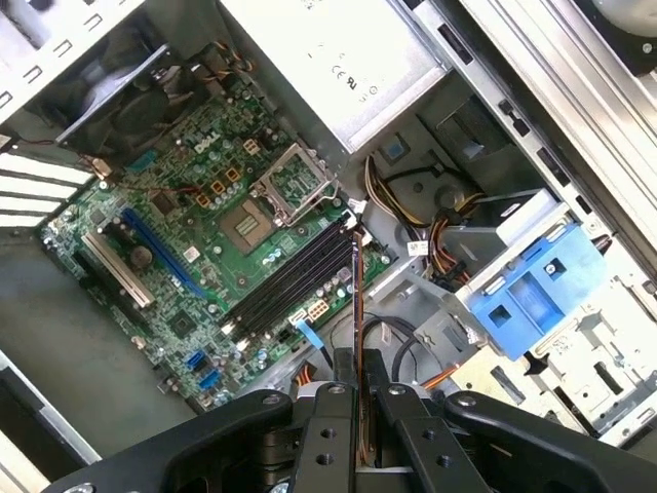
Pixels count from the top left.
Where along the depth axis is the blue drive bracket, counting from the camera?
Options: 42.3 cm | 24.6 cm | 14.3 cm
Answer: 24.6 cm
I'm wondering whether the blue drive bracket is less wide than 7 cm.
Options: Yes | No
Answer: Yes
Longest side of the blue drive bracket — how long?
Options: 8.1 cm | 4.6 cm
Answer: 8.1 cm
